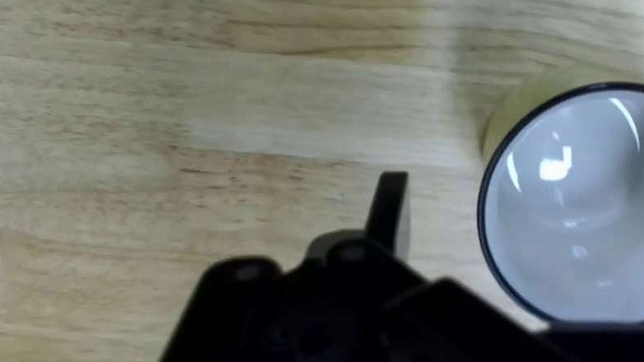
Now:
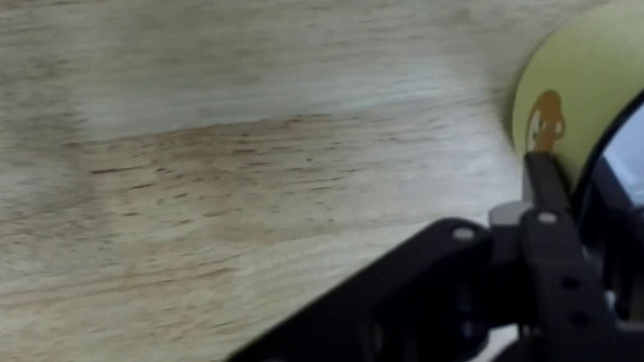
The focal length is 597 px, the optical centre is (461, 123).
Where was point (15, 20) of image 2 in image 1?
[158, 51]
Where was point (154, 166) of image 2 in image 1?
[228, 174]
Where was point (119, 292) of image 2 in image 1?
[177, 263]
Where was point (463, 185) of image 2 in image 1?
[454, 237]
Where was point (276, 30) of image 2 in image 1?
[340, 95]
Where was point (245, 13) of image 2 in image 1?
[321, 79]
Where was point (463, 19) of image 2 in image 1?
[478, 115]
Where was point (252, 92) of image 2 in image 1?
[313, 136]
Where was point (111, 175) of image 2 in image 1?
[195, 174]
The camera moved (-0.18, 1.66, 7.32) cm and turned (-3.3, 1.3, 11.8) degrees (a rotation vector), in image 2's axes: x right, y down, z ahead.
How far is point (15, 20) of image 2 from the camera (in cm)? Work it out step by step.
In image 1: (158, 51)
Lens distortion: small
With the camera's turn undone = (158, 51) rotated by (3.3, -1.3, -11.8) degrees = (127, 81)
Disparity in x = 127 - 15 = 112 px
Pixels from centre = 127 - 461 = -334 px
Depth = (focal length * move right - pixels from centre * move ahead) / disparity = (597 * (-0.18) - (-334) * 7.32) / 112 = (-107.46 - (-2444.88)) / 112 = 2337.42 / 112 = 20.9 cm
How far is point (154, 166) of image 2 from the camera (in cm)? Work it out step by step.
In image 1: (228, 174)
Lens distortion: small
With the camera's turn undone = (228, 174) rotated by (3.3, -1.3, -11.8) degrees = (226, 188)
Disparity in x = 226 - 154 = 72 px
Pixels from centre = 226 - 461 = -235 px
Depth = (focal length * move right - pixels from centre * move ahead) / disparity = (597 * (-0.18) - (-235) * 7.32) / 72 = (-107.46 - (-1720.2)) / 72 = 1612.74 / 72 = 22.4 cm
